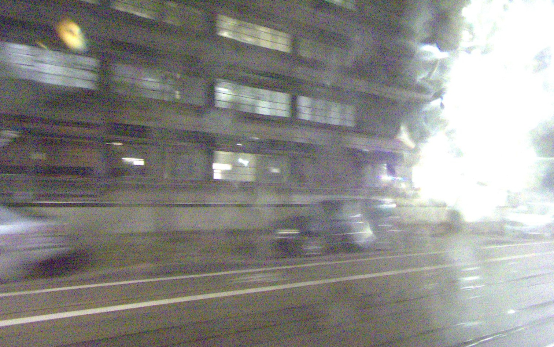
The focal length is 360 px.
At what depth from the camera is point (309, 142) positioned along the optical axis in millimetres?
25560

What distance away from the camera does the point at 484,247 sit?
11532 millimetres

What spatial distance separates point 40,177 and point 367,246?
16339mm

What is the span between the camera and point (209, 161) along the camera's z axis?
22.3m

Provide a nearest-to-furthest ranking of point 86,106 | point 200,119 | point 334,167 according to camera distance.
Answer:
point 86,106 → point 200,119 → point 334,167

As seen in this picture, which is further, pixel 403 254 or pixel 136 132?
pixel 136 132

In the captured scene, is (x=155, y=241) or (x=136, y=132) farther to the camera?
(x=136, y=132)

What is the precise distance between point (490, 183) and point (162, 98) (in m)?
28.1

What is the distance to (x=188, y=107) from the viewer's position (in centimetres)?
2083

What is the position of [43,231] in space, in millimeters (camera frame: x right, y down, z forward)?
(-4273, 1031, 6762)

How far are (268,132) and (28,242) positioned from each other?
722 inches

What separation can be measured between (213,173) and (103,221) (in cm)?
1131

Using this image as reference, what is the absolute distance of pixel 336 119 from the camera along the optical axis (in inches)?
1205

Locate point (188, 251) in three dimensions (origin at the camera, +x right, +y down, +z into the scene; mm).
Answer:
(-1989, 1698, 8210)

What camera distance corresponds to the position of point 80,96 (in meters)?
19.1

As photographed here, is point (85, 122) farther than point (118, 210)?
Yes

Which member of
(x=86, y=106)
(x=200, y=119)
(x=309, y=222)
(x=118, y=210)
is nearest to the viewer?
(x=309, y=222)

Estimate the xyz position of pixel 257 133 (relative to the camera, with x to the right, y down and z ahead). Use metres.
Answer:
(-1.25, -2.50, 23.67)

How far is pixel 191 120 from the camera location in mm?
21738

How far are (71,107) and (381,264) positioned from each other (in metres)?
17.8

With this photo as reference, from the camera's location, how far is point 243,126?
76.3 feet

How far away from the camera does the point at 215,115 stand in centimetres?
2240

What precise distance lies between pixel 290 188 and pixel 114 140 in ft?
36.6
